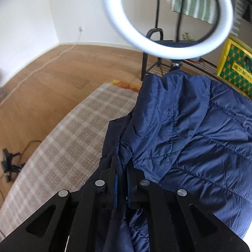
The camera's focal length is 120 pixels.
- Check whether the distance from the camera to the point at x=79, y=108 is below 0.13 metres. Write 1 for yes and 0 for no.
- 0
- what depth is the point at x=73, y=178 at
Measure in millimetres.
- 184 millimetres
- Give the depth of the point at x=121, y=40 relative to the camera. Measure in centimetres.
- 112.2 centimetres
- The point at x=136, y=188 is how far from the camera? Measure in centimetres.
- 7.1 centimetres
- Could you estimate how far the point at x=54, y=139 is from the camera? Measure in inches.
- 9.3 inches
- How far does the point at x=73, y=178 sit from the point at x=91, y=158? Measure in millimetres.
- 50 millimetres
